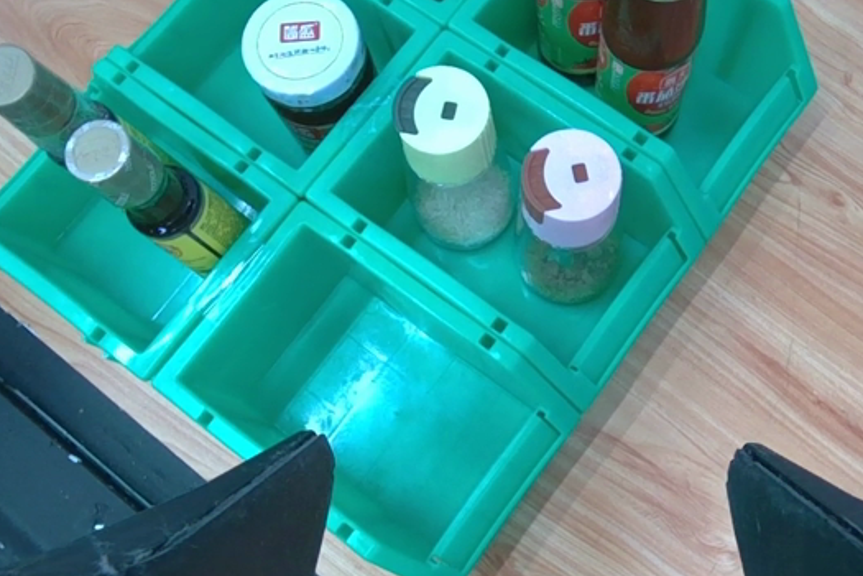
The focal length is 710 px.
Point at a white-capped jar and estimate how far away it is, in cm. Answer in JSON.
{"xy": [309, 66], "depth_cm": 35.6}
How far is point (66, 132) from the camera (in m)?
0.32
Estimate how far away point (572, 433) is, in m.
0.41
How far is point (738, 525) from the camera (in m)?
0.14
